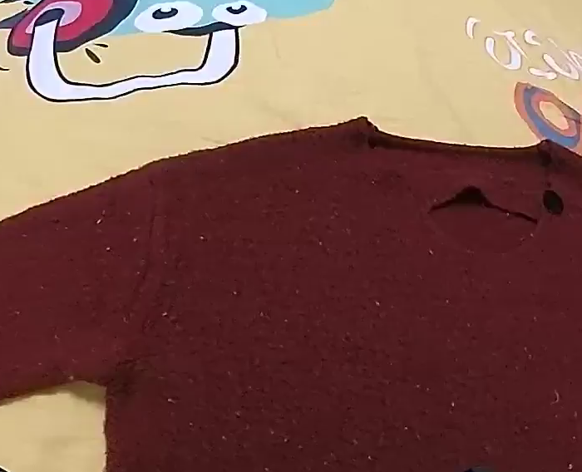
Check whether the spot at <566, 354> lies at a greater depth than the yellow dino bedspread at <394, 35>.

No

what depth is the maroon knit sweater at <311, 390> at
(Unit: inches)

About 11.3 inches

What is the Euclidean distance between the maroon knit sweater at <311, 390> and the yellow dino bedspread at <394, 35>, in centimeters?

About 45.0 centimeters

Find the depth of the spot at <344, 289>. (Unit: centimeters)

About 32.9 centimeters

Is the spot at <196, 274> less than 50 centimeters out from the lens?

Yes

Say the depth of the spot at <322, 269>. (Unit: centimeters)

About 33.8 centimeters

